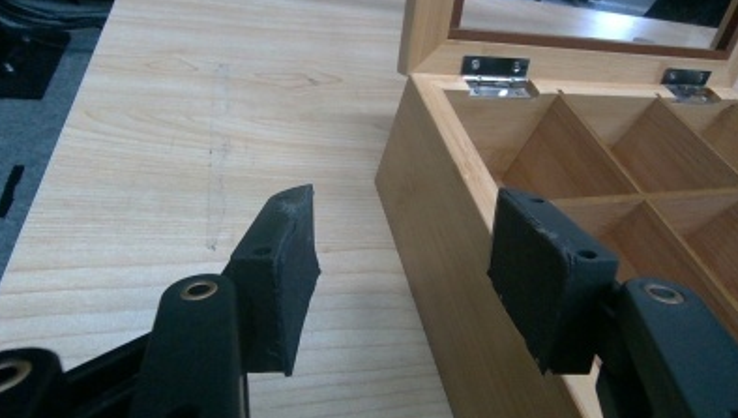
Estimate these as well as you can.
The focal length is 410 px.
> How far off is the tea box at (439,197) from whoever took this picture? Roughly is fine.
17 centimetres.
